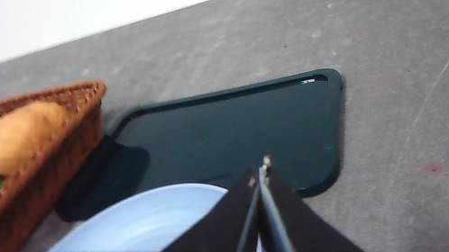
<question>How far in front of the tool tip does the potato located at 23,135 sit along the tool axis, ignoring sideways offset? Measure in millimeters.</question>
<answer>254 mm.</answer>
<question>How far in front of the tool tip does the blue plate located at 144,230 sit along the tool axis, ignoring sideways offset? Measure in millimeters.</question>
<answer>148 mm.</answer>
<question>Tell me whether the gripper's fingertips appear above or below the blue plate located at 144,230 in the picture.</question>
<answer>Above.</answer>
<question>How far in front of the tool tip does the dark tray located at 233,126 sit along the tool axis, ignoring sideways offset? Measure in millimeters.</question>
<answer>246 mm.</answer>
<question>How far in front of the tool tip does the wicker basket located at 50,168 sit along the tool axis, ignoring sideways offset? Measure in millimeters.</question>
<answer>209 mm.</answer>
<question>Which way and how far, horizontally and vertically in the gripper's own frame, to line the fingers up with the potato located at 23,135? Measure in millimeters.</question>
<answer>236 mm left; 111 mm down.</answer>
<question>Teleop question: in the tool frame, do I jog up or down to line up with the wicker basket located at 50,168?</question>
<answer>Down.</answer>
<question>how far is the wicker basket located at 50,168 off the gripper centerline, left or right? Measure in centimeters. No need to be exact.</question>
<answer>19 cm left.</answer>
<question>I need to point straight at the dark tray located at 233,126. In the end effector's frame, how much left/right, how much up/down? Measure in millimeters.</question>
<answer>24 mm left; 97 mm down.</answer>
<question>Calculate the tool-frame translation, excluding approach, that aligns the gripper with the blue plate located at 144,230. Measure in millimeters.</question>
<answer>91 mm left; 142 mm down.</answer>
